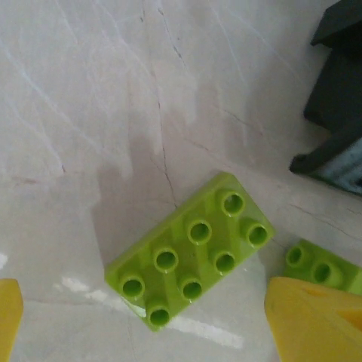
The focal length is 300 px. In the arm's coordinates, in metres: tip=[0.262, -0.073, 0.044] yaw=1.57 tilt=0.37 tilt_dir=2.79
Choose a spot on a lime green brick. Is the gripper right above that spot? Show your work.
Lime green brick: at (190, 249)
Where the gripper would land: (135, 271)
Error right in the picture ~ 0.021 m
Error up in the picture ~ 0.008 m
Picture right, in the arm's axes = (cos(yaw), sin(yaw)) = (cos(1.57), sin(1.57)) = (0.001, 1.000)
Picture up, in the arm's axes = (-sin(yaw), cos(yaw)) = (-1.000, 0.001)
Move = error right * picture right + error up * picture up = 0.021 * (0.001, 1.000) + 0.008 * (-1.000, 0.001) = (-0.008, 0.021) m
Target = tip + move = (0.262, -0.073) + (-0.008, 0.021) = (0.254, -0.052) m
Distance to move = sqrt((-0.008)**2 + 0.021**2) = 0.022 m
Lined up (within 0.02 m)? 0.022 >= 0.02, so no
